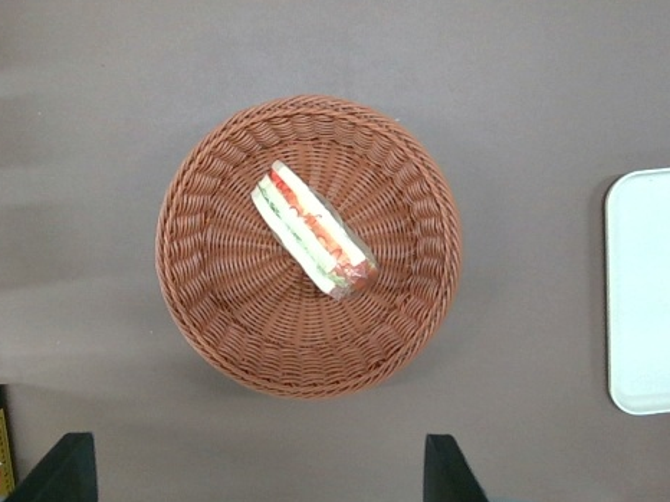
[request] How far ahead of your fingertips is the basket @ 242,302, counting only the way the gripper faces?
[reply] about 42.1 centimeters
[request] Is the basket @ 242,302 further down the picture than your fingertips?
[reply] no
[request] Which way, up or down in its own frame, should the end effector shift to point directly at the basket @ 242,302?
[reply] down
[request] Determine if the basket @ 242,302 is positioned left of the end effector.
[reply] yes
